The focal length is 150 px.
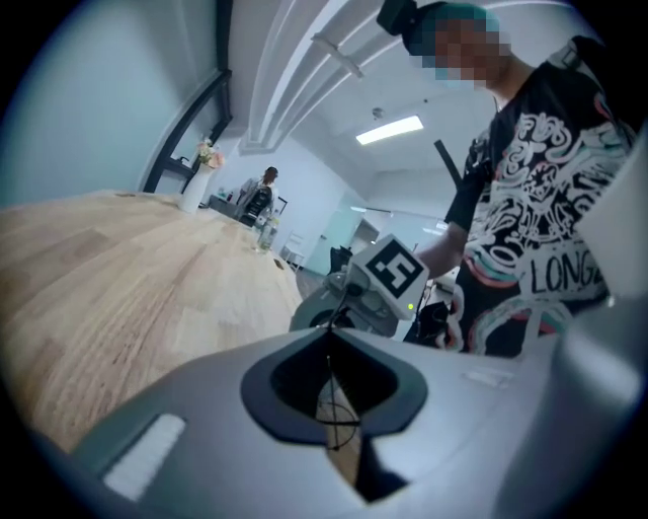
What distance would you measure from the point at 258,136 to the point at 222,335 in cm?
350.4

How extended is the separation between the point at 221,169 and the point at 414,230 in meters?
3.700

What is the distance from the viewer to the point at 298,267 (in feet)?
12.719

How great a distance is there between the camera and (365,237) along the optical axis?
4.394 m

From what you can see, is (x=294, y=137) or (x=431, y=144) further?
(x=294, y=137)

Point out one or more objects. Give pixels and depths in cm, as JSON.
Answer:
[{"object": "distant person", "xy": [265, 192], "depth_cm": 196.1}, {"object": "vase", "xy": [191, 193], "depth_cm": 55.9}]

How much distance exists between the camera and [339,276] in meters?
0.169

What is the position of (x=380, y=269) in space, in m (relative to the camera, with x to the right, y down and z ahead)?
(0.058, 0.015, 0.157)

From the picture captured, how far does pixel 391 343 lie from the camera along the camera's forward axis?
8.0cm

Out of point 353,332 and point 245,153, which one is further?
point 245,153

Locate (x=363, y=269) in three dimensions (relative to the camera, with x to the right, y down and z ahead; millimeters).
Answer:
(40, 15, 157)

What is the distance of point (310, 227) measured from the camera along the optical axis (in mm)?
3930

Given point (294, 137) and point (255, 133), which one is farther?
point (294, 137)

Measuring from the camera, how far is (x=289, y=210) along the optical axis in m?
3.526

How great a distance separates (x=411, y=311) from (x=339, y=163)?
14.775 feet

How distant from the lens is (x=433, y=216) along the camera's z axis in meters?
2.722

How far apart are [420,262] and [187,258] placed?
1.447 feet

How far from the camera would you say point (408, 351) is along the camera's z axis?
0.065m
